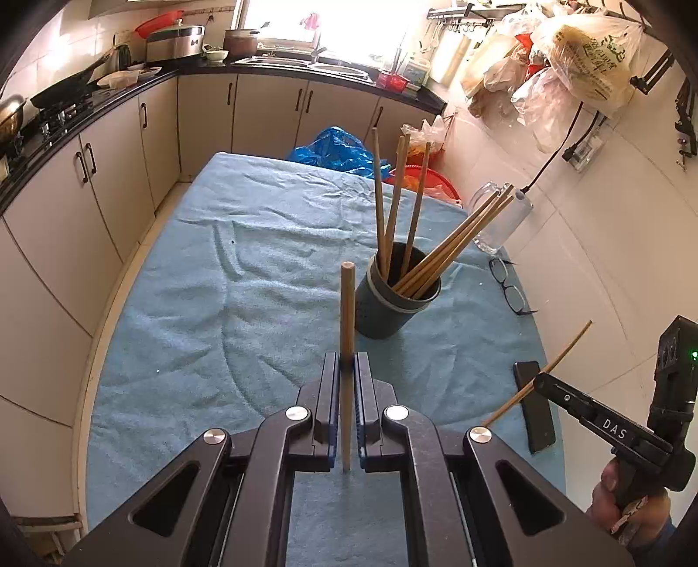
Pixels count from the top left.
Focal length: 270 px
the blue towel at (217, 305) depth from viewpoint: 0.299 meters
the surface at (233, 119) or the blue bag at (336, 151) nearer camera: the blue bag at (336, 151)
Euclidean distance the blue towel at (217, 305) to the blue bag at (336, 151): 0.723 meters
the dark round utensil holder at (394, 301) z distance from camera: 0.269 meters
point-to-point distance the surface at (273, 191)–the dark round utensil holder at (394, 301): 0.319 meters
camera-to-surface at (150, 235) distance: 1.133 meters
the surface at (273, 191) camera range: 0.450 meters
the surface at (552, 213) vs the surface at (299, 485) nearer: the surface at (299, 485)
